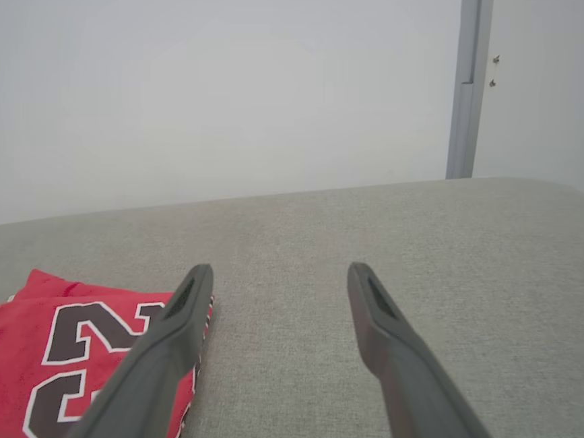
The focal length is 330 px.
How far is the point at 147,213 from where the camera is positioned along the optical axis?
0.474 meters

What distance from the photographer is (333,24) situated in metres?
0.527

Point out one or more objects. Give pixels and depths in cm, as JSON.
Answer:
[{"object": "garment", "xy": [9, 371], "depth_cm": 19.1}, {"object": "post", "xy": [467, 75], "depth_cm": 57.2}]

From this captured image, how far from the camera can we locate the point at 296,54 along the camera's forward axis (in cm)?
55.0

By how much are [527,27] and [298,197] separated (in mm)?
468

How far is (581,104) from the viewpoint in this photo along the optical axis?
0.596 meters

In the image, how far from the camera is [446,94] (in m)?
0.574

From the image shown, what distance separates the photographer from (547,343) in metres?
0.223

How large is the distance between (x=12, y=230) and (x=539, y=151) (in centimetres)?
95.2

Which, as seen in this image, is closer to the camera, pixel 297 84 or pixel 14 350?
pixel 14 350

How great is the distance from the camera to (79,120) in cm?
62.0

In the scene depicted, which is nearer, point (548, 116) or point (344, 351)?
point (344, 351)

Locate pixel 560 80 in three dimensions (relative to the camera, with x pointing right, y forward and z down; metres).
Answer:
(0.459, 0.578, -0.237)

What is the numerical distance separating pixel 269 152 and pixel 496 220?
404 millimetres

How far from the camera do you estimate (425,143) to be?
617mm

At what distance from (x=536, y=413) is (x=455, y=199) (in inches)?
10.00

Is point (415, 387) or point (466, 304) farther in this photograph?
point (466, 304)

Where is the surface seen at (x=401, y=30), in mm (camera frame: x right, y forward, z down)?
(171, 528, -297)
